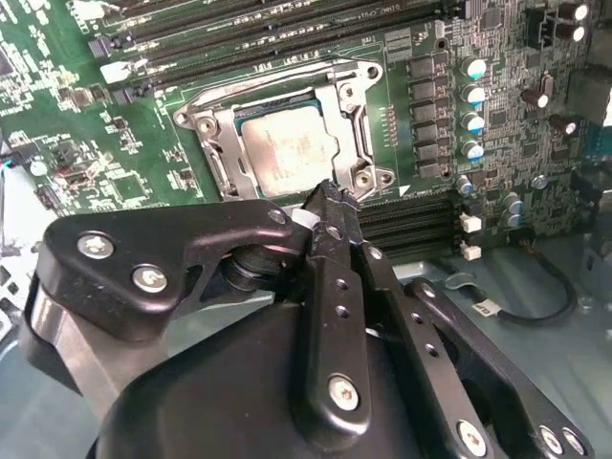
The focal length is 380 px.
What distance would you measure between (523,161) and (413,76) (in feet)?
0.260

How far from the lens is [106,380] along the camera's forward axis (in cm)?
6.1

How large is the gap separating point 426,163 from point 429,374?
0.141m

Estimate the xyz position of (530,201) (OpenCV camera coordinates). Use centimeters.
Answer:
(12.8, -1.5, 21.2)

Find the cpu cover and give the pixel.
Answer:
[357,124]

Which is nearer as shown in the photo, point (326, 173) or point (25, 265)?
point (326, 173)

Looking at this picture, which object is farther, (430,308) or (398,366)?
(430,308)

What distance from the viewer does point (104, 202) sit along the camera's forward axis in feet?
0.705

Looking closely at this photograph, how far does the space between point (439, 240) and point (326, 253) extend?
5.60 inches

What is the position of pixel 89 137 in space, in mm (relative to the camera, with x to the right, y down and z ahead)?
(-110, -46, 193)

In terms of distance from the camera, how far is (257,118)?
0.590 ft

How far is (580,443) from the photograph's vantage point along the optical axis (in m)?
0.081

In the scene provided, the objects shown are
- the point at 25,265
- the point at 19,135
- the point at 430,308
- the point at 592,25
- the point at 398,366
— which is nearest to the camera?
the point at 398,366

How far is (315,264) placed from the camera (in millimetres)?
98

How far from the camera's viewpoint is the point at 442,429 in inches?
2.50

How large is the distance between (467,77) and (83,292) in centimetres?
17.8

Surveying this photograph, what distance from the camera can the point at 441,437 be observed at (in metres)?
0.063

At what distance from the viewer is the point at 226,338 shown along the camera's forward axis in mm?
71
